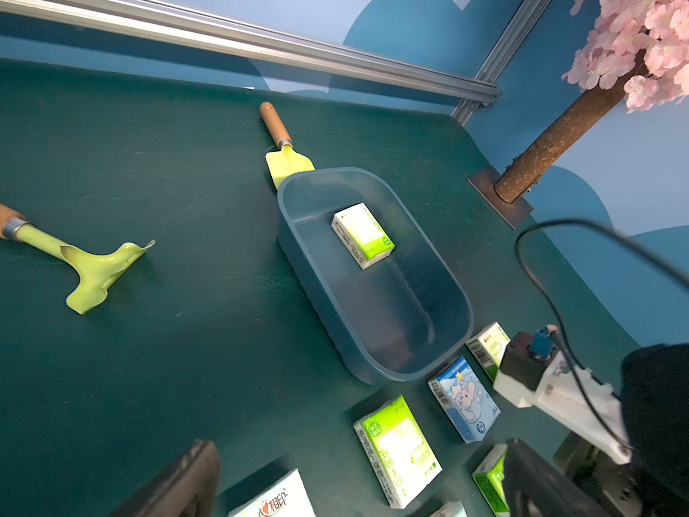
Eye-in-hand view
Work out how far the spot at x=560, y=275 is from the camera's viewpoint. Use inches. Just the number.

21

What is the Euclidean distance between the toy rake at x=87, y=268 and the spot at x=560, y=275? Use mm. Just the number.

701

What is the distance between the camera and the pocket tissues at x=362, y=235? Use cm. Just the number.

36

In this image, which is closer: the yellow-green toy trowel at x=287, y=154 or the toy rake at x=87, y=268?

toy rake

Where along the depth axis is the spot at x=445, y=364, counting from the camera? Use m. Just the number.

0.34

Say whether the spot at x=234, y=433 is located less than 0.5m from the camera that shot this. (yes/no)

yes

